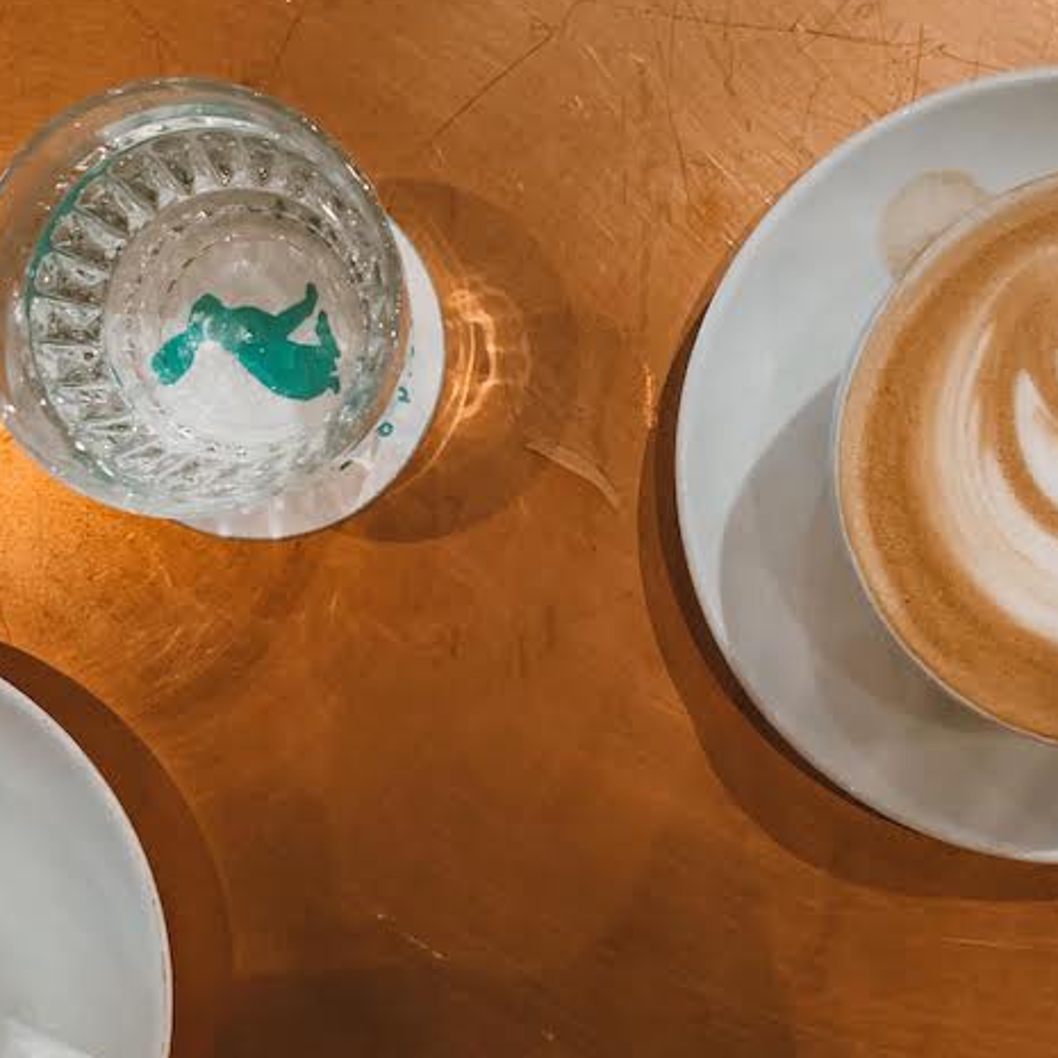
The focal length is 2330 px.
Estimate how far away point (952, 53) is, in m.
0.436
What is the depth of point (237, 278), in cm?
44.0
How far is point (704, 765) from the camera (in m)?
0.435
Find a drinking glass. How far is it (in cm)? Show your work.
Pixel: (187, 301)
Edges: (10, 164), (365, 435)
Size in the image = sqrt((365 - 10)^2 + (435 - 164)^2) = 447 px
Physical size: about 8.3 cm
Distance = focal length * physical size / size in the image = 2330 * 8.3 / 447 = 43.3 cm
